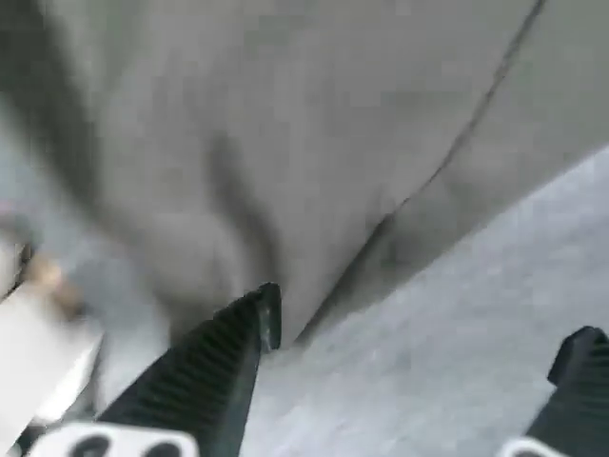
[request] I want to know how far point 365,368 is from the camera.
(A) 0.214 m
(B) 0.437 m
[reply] (A)
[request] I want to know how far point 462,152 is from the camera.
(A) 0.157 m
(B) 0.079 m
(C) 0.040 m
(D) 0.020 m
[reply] (A)
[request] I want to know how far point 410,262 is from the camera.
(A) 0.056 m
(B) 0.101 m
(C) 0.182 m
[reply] (C)
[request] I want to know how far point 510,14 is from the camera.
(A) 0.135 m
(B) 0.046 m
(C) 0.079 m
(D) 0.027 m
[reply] (A)
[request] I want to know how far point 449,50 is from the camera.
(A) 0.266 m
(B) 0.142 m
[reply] (B)
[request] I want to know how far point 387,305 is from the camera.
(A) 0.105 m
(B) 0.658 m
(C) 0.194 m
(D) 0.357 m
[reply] (C)
